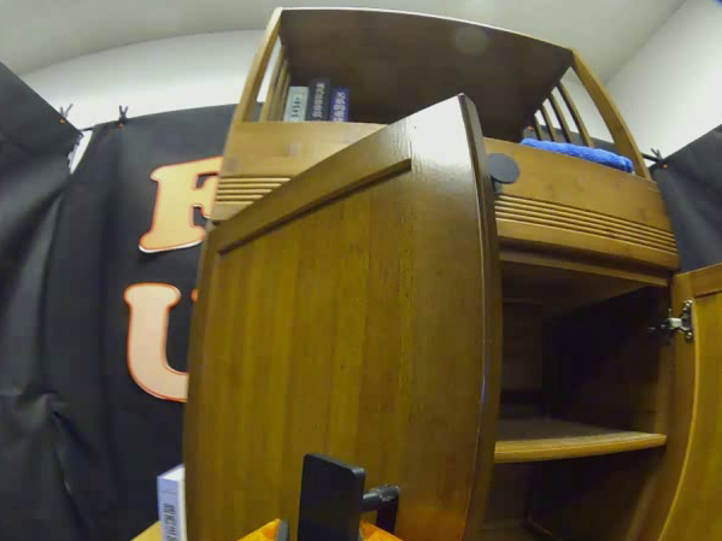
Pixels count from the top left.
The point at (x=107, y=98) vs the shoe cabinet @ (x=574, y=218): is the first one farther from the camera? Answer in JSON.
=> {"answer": true}
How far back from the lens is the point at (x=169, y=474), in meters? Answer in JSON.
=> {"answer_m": 0.459}
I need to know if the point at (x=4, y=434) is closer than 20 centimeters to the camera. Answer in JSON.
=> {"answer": false}
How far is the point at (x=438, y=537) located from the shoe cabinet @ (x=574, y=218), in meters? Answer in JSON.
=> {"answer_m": 0.397}
